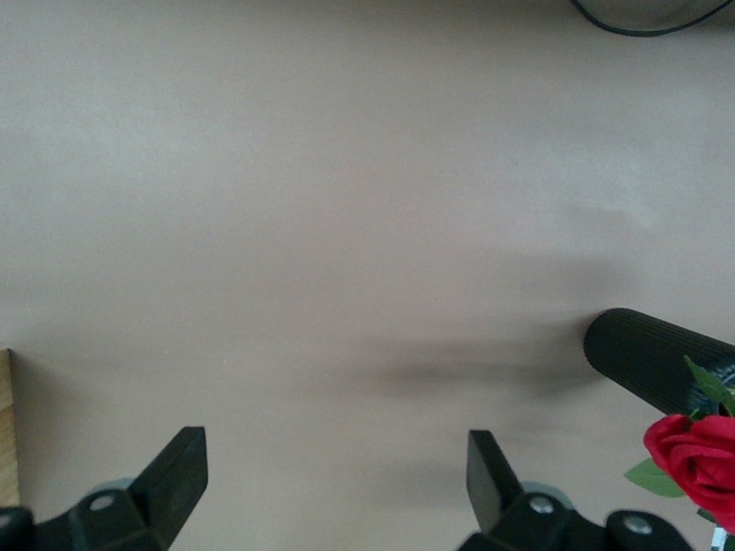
the red rose up/down from approach axis (gripper frame) ... Down 0.05 m.
lateral gap to the red rose ... Right 0.20 m.
the red rose depth ... 0.25 m.
